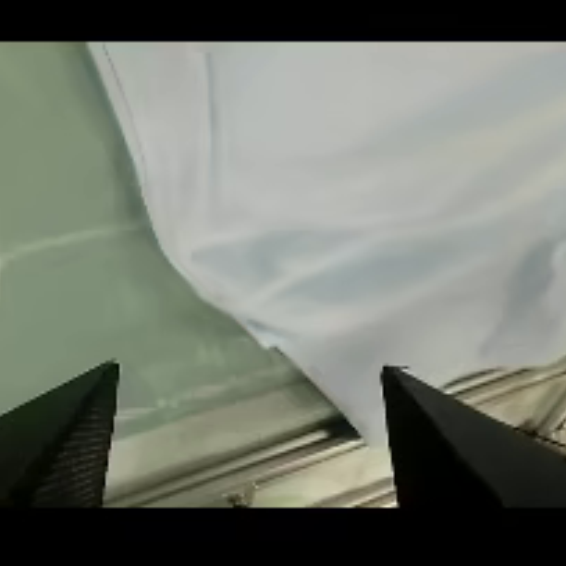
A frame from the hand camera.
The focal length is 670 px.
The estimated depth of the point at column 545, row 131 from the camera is 0.291 metres.
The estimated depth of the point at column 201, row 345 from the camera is 0.289 metres.
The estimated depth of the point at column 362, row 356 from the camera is 0.358 metres.
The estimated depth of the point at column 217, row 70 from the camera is 0.199 metres.
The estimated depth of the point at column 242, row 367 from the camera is 0.315 metres.
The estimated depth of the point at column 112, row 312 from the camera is 0.249 metres.
